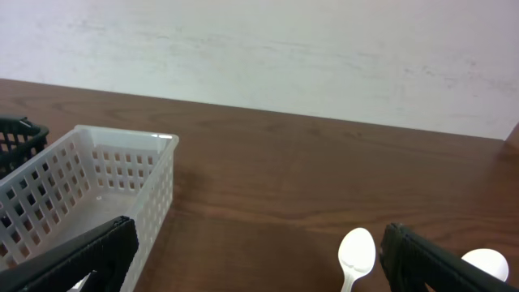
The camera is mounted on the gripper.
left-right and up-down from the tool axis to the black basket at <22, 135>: left by 271 millimetres, down by 43 millimetres
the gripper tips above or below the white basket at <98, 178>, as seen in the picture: below
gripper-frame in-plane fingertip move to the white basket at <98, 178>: left by 202 millimetres, down by 105 millimetres
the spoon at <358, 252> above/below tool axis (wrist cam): down by 152 millimetres
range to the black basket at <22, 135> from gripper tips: 341 millimetres
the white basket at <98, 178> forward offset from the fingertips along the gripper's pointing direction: 209 millimetres
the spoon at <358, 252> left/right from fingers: right by 108 millimetres
